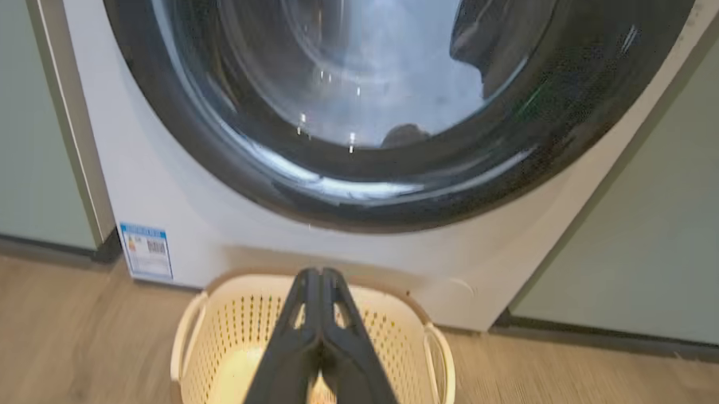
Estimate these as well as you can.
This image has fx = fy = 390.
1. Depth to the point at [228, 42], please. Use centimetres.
That's 37.0 cm.
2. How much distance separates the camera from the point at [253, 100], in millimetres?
Around 398 mm.
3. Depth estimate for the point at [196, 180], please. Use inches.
18.1 in.
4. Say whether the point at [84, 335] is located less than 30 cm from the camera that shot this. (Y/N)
N
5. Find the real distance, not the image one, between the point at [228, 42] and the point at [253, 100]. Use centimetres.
approx 5.9 cm
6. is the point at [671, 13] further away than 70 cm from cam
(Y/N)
N
